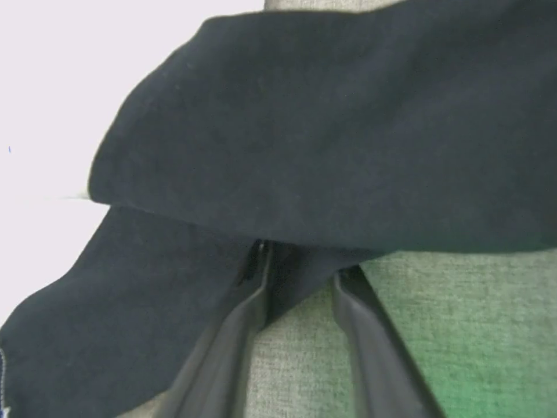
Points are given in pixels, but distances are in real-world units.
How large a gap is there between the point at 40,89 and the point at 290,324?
0.17 meters

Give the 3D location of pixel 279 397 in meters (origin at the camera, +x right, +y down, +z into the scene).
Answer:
(0.000, 0.062, 0.093)

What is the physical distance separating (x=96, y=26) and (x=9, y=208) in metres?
0.10

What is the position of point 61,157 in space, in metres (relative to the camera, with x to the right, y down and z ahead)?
(-0.105, -0.025, 0.145)

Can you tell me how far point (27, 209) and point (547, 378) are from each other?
217mm

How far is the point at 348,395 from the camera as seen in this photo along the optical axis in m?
0.09

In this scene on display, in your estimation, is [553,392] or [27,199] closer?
[553,392]

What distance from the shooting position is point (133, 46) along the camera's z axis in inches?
5.48

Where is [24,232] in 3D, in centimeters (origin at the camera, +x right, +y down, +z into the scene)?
(-12.3, 1.1, 14.5)

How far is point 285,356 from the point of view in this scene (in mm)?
95

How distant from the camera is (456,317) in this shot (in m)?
0.08

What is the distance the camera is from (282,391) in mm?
93

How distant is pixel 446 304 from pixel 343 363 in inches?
1.44

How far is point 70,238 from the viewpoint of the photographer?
13.6 cm

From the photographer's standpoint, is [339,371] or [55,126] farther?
[55,126]

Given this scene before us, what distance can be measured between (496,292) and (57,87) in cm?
21.1

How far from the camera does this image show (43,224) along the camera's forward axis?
14.2cm

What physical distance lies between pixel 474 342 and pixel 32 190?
0.20 m

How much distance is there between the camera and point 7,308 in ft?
0.46

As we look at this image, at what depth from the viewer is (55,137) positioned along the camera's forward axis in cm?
14.7
